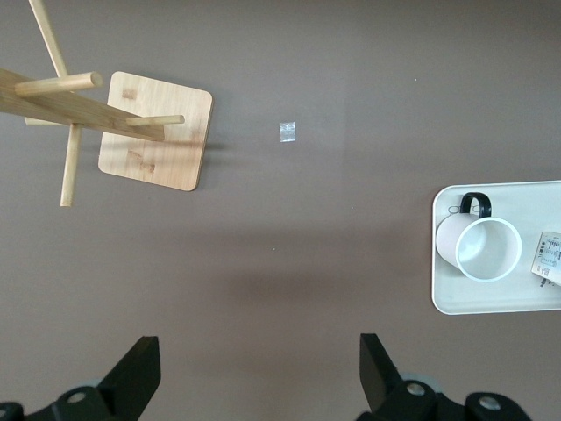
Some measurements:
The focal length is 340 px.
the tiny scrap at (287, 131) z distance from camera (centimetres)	54
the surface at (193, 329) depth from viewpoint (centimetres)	58
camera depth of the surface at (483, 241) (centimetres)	56
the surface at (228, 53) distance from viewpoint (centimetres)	52
